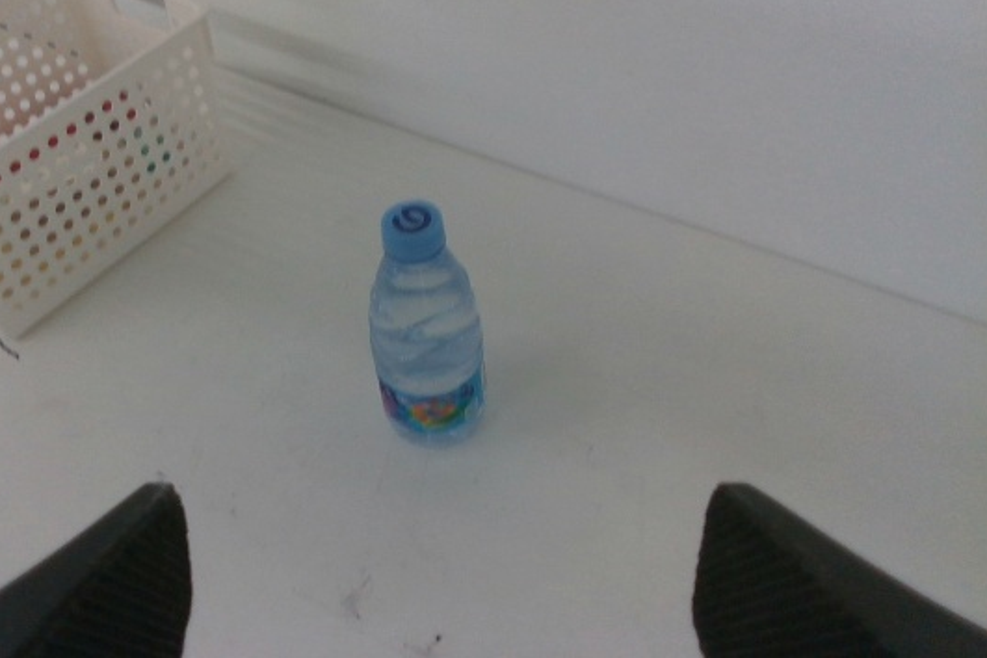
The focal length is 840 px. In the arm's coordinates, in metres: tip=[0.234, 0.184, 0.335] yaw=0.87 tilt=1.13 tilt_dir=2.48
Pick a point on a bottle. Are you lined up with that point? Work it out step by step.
Bottle: at (424, 316)
Spot straight below the gripper: below the picture
Gap right in the picture ≈ -0.013 m
Gap up in the picture ≈ 0.246 m
Picture right, in the arm's axes = (cos(yaw), sin(yaw)) = (cos(0.87), sin(0.87)) = (0.645, 0.764)
Picture up, in the arm's axes = (-sin(yaw), cos(yaw)) = (-0.764, 0.645)
Move = gap right * picture right + gap up * picture up = -0.013 * (0.645, 0.764) + 0.246 * (-0.764, 0.645) = (-0.196, 0.149) m
New position = tip + move = (0.234, 0.184) + (-0.196, 0.149) = (0.038, 0.333) m
Length of the move = sqrt((-0.196)^2 + 0.149^2) = 0.246 m
Lined up (within 0.02 m)? 0.246 >= 0.02, so no
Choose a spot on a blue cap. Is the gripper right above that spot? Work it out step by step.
Blue cap: at (411, 222)
Spot straight below the gripper: below the picture
Gap right in the picture ≈ -0.015 m
Gap up in the picture ≈ 0.264 m
Picture right, in the arm's axes = (cos(yaw), sin(yaw)) = (cos(0.87), sin(0.87)) = (0.645, 0.764)
Picture up, in the arm's axes = (-sin(yaw), cos(yaw)) = (-0.764, 0.645)
Move = gap right * picture right + gap up * picture up = -0.015 * (0.645, 0.764) + 0.264 * (-0.764, 0.645) = (-0.211, 0.159) m
New position = tip + move = (0.234, 0.184) + (-0.211, 0.159) = (0.023, 0.343) m
Length of the move = sqrt((-0.211)^2 + 0.159^2) = 0.264 m
Lined up (within 0.02 m)? 0.264 >= 0.02, so no
